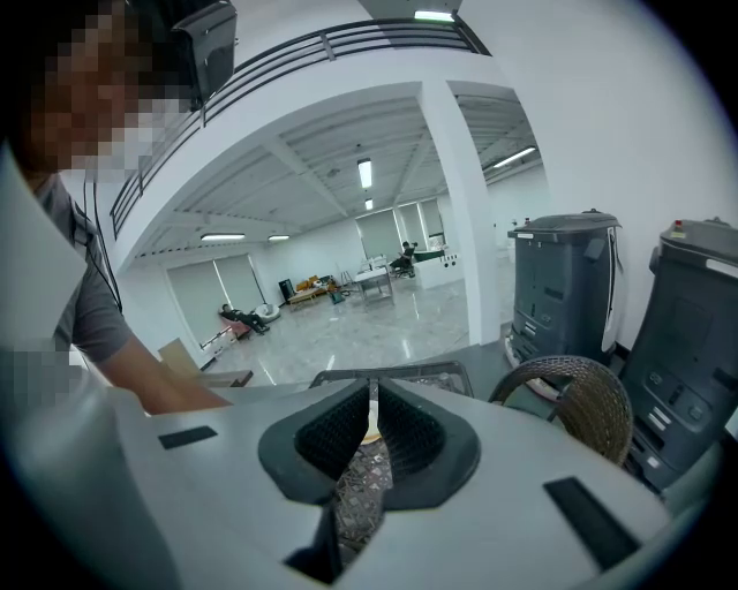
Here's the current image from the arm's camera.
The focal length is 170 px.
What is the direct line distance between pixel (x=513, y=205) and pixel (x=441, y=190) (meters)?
Approx. 2.316 m
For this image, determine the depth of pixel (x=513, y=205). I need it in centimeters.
Approx. 403.7 cm
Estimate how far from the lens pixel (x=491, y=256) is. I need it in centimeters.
Approx. 122.6 cm
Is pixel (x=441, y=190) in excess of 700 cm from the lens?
Nope
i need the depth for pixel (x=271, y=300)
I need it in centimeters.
Approx. 572.2 cm
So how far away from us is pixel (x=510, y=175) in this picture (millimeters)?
Approx. 3670 mm
